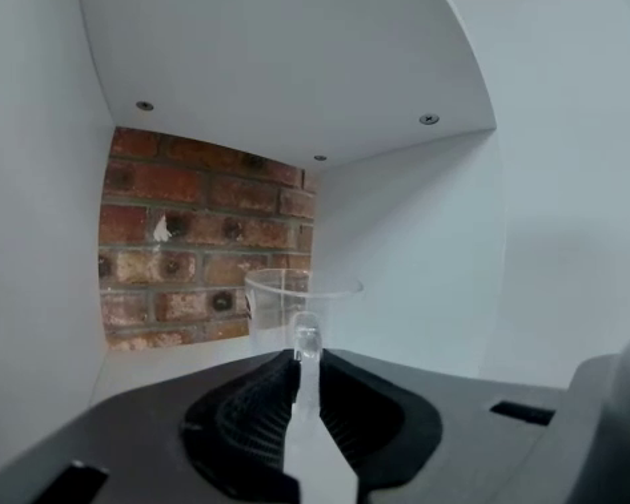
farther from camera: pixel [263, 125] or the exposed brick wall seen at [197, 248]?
the exposed brick wall seen at [197, 248]

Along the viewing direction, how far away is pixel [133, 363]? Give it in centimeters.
13.9 centimeters

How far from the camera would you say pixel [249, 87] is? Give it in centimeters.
11.2 centimeters

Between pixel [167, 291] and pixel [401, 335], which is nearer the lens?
pixel [401, 335]

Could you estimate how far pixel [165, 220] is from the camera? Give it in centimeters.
23.6 centimeters

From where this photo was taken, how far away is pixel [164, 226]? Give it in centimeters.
23.5 centimeters

